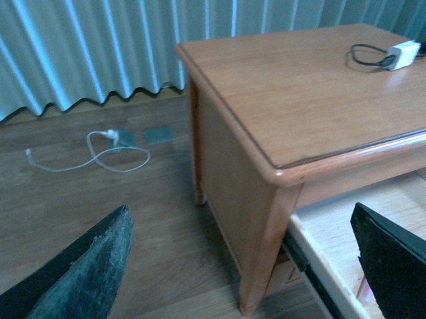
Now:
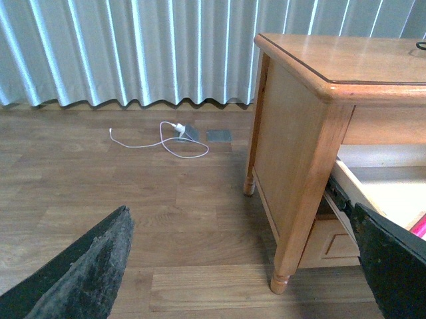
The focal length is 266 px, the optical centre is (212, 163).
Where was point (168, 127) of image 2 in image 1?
[98, 135]
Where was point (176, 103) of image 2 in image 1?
[101, 101]
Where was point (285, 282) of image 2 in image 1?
[254, 307]
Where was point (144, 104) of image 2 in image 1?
[63, 107]
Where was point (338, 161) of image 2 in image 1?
[292, 218]
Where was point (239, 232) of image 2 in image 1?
[199, 252]
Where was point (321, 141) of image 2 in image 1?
[273, 213]
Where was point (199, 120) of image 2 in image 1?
[132, 117]
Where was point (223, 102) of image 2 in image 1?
[156, 91]
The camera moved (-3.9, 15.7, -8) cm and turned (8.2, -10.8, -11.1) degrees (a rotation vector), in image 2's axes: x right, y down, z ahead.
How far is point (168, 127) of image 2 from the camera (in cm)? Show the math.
In image 1: (98, 135)
Lens distortion: small
With the camera's turn undone = (98, 135) rotated by (-8.2, 10.8, 11.1) degrees = (157, 158)
Disparity in y = 158 − 127 = 31 px
Pixels from centre = 158 − 163 = -5 px
Depth = (focal length × move down − pixels from centre × move ahead) / disparity = (266 × 15.7 − (-5) × (-8)) / 31 = (4176.2 − 40) / 31 = 4136.2 / 31 = 133.4 cm
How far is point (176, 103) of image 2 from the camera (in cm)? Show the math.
In image 1: (101, 101)
Lens distortion: small
With the camera's turn undone = (101, 101) rotated by (-8.2, 10.8, 11.1) degrees = (167, 128)
Disparity in y = 128 − 103 = 25 px
Pixels from centre = 128 − 163 = -35 px
Depth = (focal length × move down − pixels from centre × move ahead) / disparity = (266 × 15.7 − (-35) × (-8)) / 25 = (4176.2 − 280) / 25 = 3896.2 / 25 = 155.8 cm
